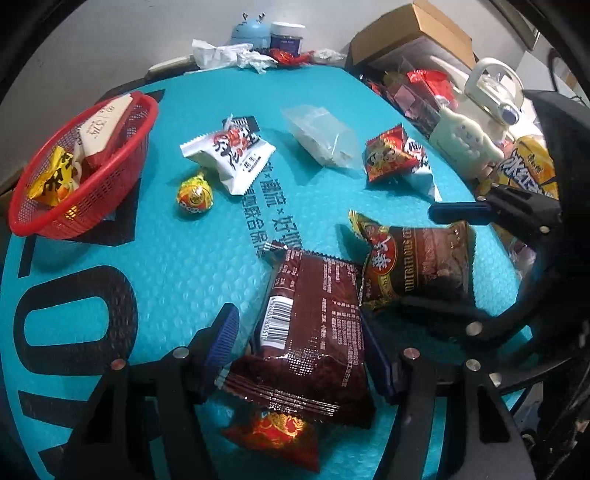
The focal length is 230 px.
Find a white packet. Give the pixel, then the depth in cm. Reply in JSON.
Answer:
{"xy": [229, 155], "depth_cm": 15.8}

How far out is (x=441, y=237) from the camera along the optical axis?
0.372 feet

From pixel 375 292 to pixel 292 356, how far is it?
0.067 meters

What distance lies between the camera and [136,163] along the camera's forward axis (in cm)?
13.7

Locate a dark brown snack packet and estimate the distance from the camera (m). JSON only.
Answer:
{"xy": [313, 332], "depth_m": 0.090}

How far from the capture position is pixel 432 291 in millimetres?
104

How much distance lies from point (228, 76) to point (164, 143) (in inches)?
8.31

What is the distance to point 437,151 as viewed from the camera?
0.820 ft

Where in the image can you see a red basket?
(85, 163)

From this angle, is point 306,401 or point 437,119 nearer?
point 306,401

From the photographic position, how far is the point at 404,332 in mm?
137

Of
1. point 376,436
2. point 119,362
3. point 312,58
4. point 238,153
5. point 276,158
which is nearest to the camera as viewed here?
point 119,362

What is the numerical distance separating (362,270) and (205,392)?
11.0cm

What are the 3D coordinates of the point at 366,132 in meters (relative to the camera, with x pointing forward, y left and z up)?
(0.245, -0.091, 0.146)

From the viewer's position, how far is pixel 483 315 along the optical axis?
0.246 feet

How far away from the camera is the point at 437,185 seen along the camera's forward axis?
21.0 cm

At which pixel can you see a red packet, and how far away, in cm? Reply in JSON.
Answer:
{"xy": [273, 432], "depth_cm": 7.6}

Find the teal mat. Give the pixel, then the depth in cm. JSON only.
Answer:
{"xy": [184, 277], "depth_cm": 13.7}

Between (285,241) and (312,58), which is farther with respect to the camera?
(312,58)

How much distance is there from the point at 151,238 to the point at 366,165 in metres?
0.208

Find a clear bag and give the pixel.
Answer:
(325,137)

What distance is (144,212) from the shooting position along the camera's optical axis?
15.4 cm

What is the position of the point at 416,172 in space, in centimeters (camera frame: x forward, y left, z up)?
(17.5, -11.1, 6.9)
